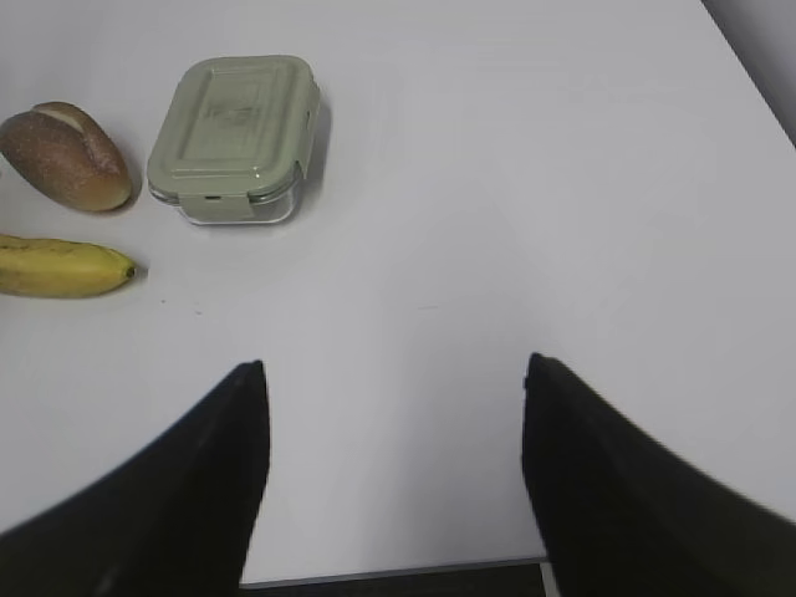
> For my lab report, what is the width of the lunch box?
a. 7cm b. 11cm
b
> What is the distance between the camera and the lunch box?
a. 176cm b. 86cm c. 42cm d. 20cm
c
